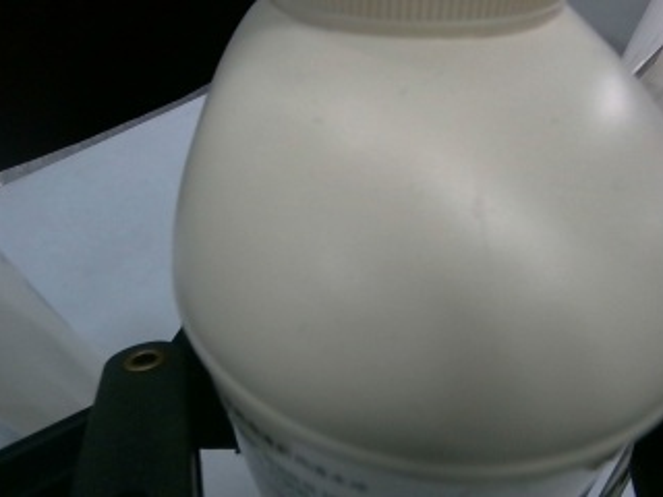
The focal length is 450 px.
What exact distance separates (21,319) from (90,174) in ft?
0.984

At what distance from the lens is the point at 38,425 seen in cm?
23.6

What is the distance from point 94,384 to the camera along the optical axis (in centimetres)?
25.4

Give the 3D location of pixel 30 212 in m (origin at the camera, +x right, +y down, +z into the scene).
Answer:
(-0.277, -0.033, 0.425)

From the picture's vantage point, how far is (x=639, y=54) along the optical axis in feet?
4.970

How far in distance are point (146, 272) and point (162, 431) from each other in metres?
0.347

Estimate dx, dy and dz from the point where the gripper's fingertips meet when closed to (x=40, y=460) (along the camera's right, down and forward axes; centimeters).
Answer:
(-5.8, 2.6, -4.2)

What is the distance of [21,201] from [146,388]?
1.492ft

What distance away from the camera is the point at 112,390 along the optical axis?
6.7 cm

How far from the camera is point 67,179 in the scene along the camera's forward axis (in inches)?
17.81

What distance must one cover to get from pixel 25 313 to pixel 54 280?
0.660 ft

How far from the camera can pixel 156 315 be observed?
0.355 meters

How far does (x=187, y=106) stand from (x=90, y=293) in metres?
0.260

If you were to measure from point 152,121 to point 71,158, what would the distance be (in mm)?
93

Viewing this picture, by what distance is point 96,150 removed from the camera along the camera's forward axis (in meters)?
0.481

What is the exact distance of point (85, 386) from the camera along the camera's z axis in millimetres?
248

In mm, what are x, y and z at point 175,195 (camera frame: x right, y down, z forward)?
(-150, -51, 440)

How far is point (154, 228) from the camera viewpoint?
413mm

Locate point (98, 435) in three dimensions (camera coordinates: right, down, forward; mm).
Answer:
(-30, 24, 60)
